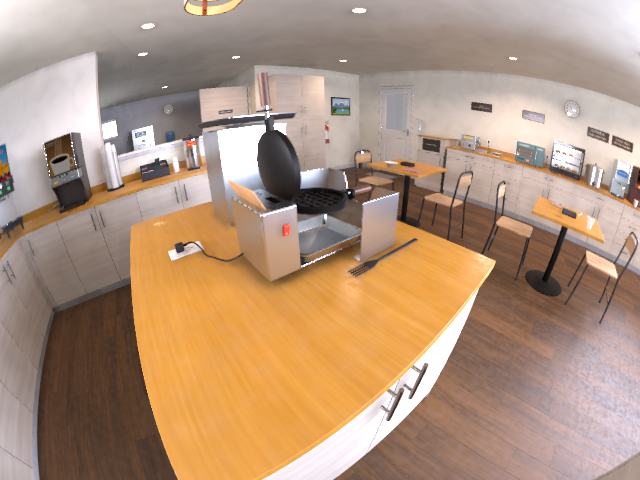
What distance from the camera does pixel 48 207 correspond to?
1559 mm

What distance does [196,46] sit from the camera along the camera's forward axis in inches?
89.58

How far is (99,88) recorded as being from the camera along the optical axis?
8.384ft

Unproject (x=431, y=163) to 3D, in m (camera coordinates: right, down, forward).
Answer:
(2.072, -1.422, 4.317)

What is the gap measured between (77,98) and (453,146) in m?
5.46

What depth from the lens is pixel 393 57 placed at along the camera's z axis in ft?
11.26

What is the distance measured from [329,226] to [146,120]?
274.73 inches

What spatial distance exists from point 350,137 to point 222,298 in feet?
20.02

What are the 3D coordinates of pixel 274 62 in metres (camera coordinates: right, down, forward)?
(-0.827, -3.227, 3.841)

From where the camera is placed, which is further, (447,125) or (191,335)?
(447,125)

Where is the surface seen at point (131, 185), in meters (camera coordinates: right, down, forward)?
(-1.829, -0.529, 1.983)

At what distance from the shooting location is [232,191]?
943 millimetres

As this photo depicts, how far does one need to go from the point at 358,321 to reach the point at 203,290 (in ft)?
1.34

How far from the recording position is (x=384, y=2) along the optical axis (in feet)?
4.84

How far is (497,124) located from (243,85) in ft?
16.09

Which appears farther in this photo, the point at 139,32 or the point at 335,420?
the point at 139,32

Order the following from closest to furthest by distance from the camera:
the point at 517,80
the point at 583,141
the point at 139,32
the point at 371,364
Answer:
the point at 371,364
the point at 139,32
the point at 583,141
the point at 517,80

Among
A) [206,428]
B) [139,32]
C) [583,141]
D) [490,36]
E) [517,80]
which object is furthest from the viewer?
[517,80]

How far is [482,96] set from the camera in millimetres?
3459

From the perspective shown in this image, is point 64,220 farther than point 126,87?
No

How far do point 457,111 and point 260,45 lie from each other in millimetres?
3652

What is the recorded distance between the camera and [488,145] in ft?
12.21

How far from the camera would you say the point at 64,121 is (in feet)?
4.66
